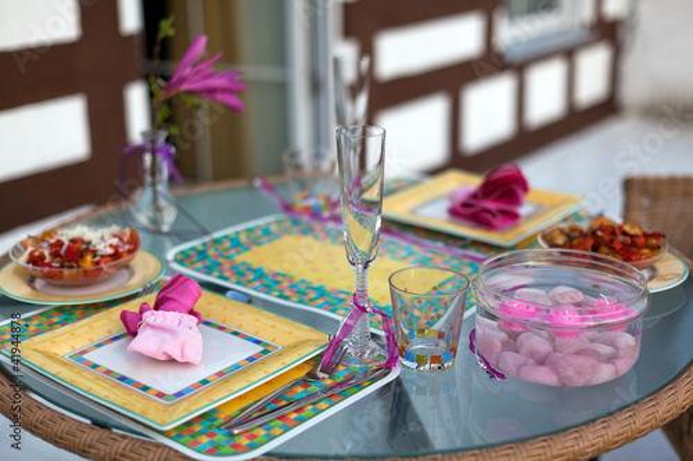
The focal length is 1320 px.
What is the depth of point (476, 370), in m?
1.264
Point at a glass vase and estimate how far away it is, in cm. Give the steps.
Pixel: (155, 184)
Edge pixels: (154, 230), (155, 130)
Apparent size = sqrt((155 - 154)**2 + (230 - 130)**2) = 100 px
Real size ~ 12.4 cm
Depth = focal length * real size / apparent size = 1320 * 12.4 / 100 = 163.7 cm
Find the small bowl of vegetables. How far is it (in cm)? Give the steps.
Pixel: (609, 241)
Edge pixels: (542, 231), (667, 248)
Apparent size = sqrt((667 - 542)**2 + (248 - 231)**2) = 126 px
Real size ~ 14.0 cm
Depth = focal length * real size / apparent size = 1320 * 14.0 / 126 = 146.7 cm
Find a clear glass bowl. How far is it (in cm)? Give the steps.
Pixel: (560, 316)
Edge pixels: (477, 309), (642, 321)
Apparent size = sqrt((642 - 477)**2 + (321 - 309)**2) = 165 px
Real size ~ 15.6 cm
Depth = focal length * real size / apparent size = 1320 * 15.6 / 165 = 124.8 cm
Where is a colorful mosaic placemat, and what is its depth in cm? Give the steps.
Pixel: (302, 262)
Edge pixels: (167, 256), (474, 273)
Apparent size = sqrt((474 - 167)**2 + (273 - 256)**2) = 307 px
Real size ~ 36.1 cm
Depth = focal length * real size / apparent size = 1320 * 36.1 / 307 = 155.2 cm
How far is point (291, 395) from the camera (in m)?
1.213
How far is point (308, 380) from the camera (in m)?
1.242
